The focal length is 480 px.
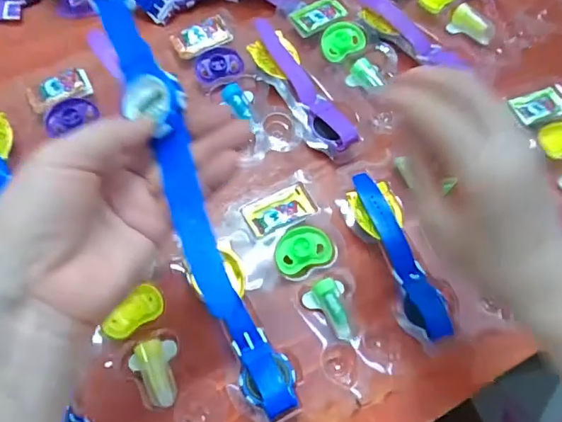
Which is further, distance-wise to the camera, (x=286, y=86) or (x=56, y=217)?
(x=286, y=86)

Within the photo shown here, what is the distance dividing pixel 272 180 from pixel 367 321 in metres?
0.144

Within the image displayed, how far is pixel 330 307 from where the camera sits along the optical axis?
0.368 m

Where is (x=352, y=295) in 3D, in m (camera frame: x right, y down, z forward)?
(0.056, 0.067, 0.380)

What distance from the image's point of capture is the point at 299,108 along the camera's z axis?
1.428ft

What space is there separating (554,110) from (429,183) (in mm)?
268

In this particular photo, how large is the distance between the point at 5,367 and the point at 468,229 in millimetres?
226

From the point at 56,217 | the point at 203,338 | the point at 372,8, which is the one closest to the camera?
the point at 56,217

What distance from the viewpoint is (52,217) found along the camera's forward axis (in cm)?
21.0

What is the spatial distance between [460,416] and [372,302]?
43.3 centimetres

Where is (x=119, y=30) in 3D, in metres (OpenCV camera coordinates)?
(-0.095, -0.106, 0.285)

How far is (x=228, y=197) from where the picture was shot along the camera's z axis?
0.421m

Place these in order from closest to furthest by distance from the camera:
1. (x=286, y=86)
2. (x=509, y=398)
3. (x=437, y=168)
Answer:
1. (x=437, y=168)
2. (x=286, y=86)
3. (x=509, y=398)

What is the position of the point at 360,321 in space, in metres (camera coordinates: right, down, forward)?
(0.062, 0.086, 0.373)

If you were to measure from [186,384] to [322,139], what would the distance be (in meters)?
0.230

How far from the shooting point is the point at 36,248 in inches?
7.99

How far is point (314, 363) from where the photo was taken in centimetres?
36.5

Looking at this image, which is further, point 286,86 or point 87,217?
point 286,86

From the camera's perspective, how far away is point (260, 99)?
454mm

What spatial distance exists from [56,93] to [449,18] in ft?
1.320

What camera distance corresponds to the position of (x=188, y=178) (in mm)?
253

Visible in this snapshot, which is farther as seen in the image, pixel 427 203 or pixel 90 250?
pixel 427 203

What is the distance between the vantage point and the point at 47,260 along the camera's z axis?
0.673 feet
